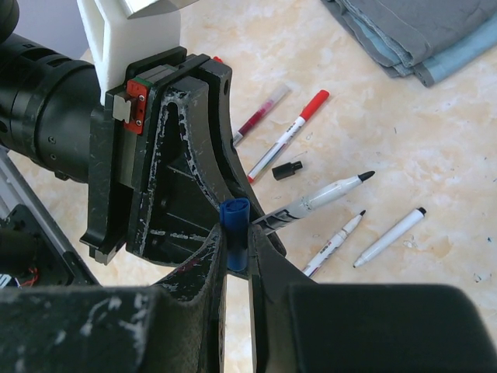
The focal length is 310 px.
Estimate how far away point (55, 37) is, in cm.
60.2
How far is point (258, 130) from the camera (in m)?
0.384
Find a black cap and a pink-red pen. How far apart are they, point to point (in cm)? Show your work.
Black cap: at (285, 170), depth ≈ 34.1 cm
Pink-red pen: at (268, 158), depth ≈ 35.7 cm
Offset across the image ≈ 2.3 cm
Depth offset = 35.7 - 34.1 = 1.6 cm
Total distance = √(offset across the image² + depth offset²) = √(2.3² + 1.6²) = 2.8 cm
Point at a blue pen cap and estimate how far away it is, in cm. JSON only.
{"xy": [234, 210], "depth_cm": 13.4}
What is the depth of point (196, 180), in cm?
13.7
